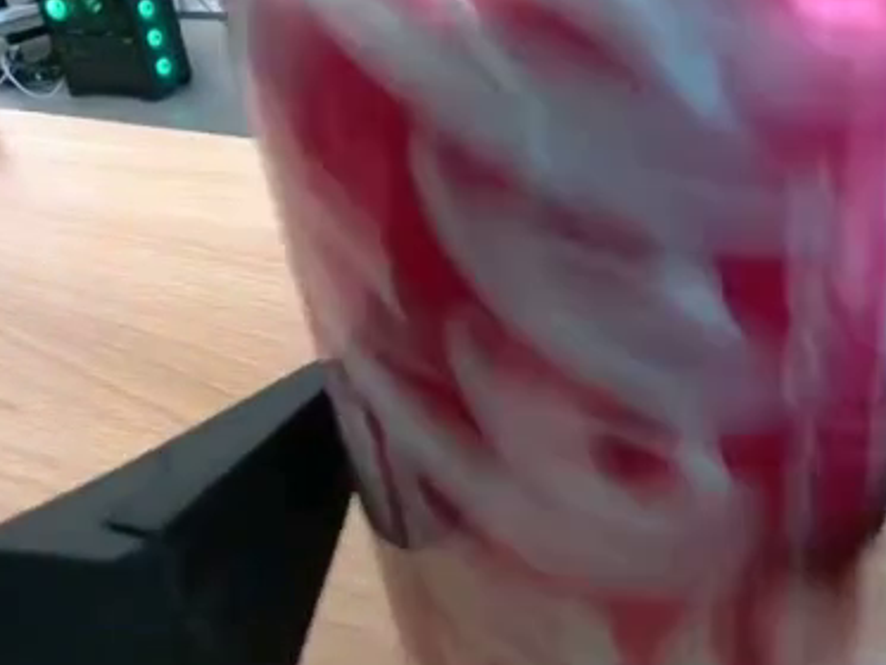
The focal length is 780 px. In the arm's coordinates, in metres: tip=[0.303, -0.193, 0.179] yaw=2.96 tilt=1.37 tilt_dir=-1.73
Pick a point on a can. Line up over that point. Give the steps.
Can: pixel (609, 205)
Where the gripper would land: (630, 592)
Error right in the image ≈ -0.003 m
Error up in the image ≈ -0.029 m (measured parallel to the ground, though from here the point appears above the landing spot)
Image right, in the arm's axes = (cos(yaw), sin(yaw)) = (cos(2.96), sin(2.96)) = (-0.984, 0.181)
Image up, in the arm's axes = (-sin(yaw), cos(yaw)) = (-0.181, -0.984)
Move = error right × image right + error up × image up = -0.003 × (-0.984, 0.181) + (-0.029) × (-0.181, -0.984) = (0.008, 0.028) m
Goal = tip + move = (0.303, -0.193) + (0.008, 0.028) = (0.311, -0.165) m
Length of the move = √(0.008² + 0.028²) = 0.029 m
Lined up before the move (within 0.02 m)? 0.029 ≥ 0.02, so no
